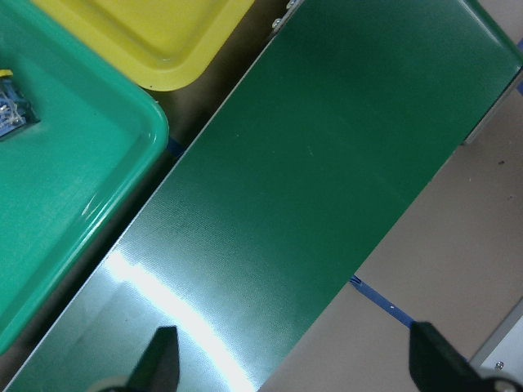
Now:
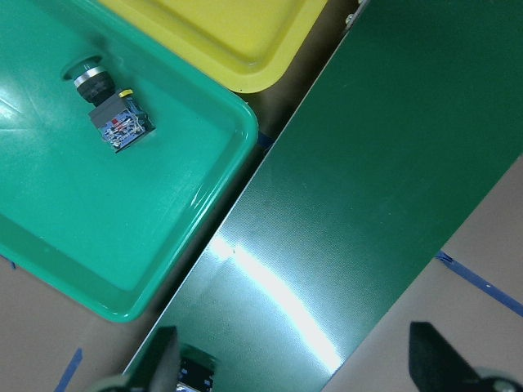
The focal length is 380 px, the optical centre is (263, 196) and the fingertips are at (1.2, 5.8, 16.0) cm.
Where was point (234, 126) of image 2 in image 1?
[141, 127]
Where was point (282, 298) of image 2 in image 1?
[188, 323]
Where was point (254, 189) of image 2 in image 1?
[158, 201]
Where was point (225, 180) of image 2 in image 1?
[126, 188]
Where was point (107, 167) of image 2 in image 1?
out of view
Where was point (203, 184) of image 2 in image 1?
[98, 192]
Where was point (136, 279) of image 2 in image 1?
[3, 305]
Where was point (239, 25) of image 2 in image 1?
[154, 17]
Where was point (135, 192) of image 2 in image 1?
[9, 197]
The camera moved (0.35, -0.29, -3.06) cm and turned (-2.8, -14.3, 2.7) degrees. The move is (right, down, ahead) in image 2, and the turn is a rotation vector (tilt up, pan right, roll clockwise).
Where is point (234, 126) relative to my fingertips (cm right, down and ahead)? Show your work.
Match in image 1: (141, 127)
Lens distortion: small
Corrected for the turn = (141, 127) rotated by (2.8, 14.3, -2.7) degrees = (236, 115)
Parallax in y = 115 − 126 = -11 px
Pixels from centre = 115 − 196 = -81 px
Depth = (focal length × move down − pixels from centre × move ahead) / parallax = (380 × (-0.29) − (-81) × (-3.06)) / (-11) = (-110.2 − 247.86) / (-11) = -358.06 / (-11) = 32.6 cm
Right of the camera = (x − centre x) × depth / focal length = (234 − 263) × 32.6 / 380 = -2.5 cm
Down from the camera = (y − centre y) × depth / focal length = (126 − 196) × 32.6 / 380 = -6.0 cm
Offset = (right, down, depth) − fingertips = (-2.5, -6.0, 32.6) − (1.2, 5.8, 16.0) = (-3.7, -11.8, 16.6) cm
Between the fingers? no
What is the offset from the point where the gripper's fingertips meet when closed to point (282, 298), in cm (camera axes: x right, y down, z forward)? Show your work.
Match in image 1: (188, 323)
Lens distortion: small
Corrected for the turn = (188, 323) rotated by (2.8, 14.3, -2.7) degrees = (290, 302)
Parallax in x = 290 − 282 = 8 px, too small to triangulate
Depth by eye ≈ 30.8 cm
Right of the camera = (x − centre x) × depth / focal length = (282 − 263) × 30.8 / 380 = 1.5 cm
Down from the camera = (y − centre y) × depth / focal length = (298 − 196) × 30.8 / 380 = 8.3 cm
Offset = (right, down, depth) − fingertips = (1.5, 8.3, 30.8) − (1.2, 5.8, 16.0) = (0.3, 2.5, 14.8) cm
Between the fingers? no
